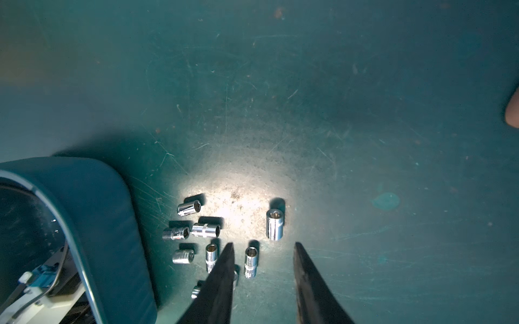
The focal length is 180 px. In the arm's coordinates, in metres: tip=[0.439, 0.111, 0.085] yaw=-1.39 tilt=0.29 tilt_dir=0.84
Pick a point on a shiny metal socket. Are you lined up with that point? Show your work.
Shiny metal socket: pixel (274, 214)
Where the gripper would land: (274, 195)
Error right in the picture ~ 0.001 m
Error up in the picture ~ -0.015 m
Picture right, in the arm's axes = (cos(yaw), sin(yaw)) = (cos(-1.39), sin(-1.39)) = (0.180, -0.984)
Picture up, in the arm's axes = (-sin(yaw), cos(yaw)) = (0.984, 0.180)
Move = error right * picture right + error up * picture up = 0.001 * (0.180, -0.984) + (-0.015) * (0.984, 0.180) = (-0.015, -0.004) m
New position = tip + move = (0.439, 0.111) + (-0.015, -0.004) = (0.424, 0.107) m
Length of the move = sqrt((-0.015)**2 + (-0.004)**2) = 0.016 m
Lined up (within 0.02 m)? 0.016 < 0.02, so yes
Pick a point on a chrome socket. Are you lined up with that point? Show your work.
Chrome socket: pixel (200, 230)
Where the gripper would land: (274, 195)
Error right in the picture ~ -0.071 m
Error up in the picture ~ -0.038 m
Picture right, in the arm's axes = (cos(yaw), sin(yaw)) = (cos(-1.39), sin(-1.39)) = (0.180, -0.984)
Picture up, in the arm's axes = (-sin(yaw), cos(yaw)) = (0.984, 0.180)
Move = error right * picture right + error up * picture up = -0.071 * (0.180, -0.984) + (-0.038) * (0.984, 0.180) = (-0.050, 0.063) m
New position = tip + move = (0.439, 0.111) + (-0.050, 0.063) = (0.389, 0.174) m
Length of the move = sqrt((-0.050)**2 + 0.063**2) = 0.080 m
Lined up (within 0.02 m)? 0.080 >= 0.02, so no
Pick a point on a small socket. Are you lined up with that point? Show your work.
Small socket: pixel (251, 252)
Where the gripper would land: (274, 195)
Error right in the picture ~ -0.021 m
Error up in the picture ~ -0.061 m
Picture right, in the arm's axes = (cos(yaw), sin(yaw)) = (cos(-1.39), sin(-1.39)) = (0.180, -0.984)
Picture up, in the arm's axes = (-sin(yaw), cos(yaw)) = (0.984, 0.180)
Move = error right * picture right + error up * picture up = -0.021 * (0.180, -0.984) + (-0.061) * (0.984, 0.180) = (-0.064, 0.010) m
New position = tip + move = (0.439, 0.111) + (-0.064, 0.010) = (0.375, 0.121) m
Length of the move = sqrt((-0.064)**2 + 0.010**2) = 0.065 m
Lined up (within 0.02 m)? 0.065 >= 0.02, so no
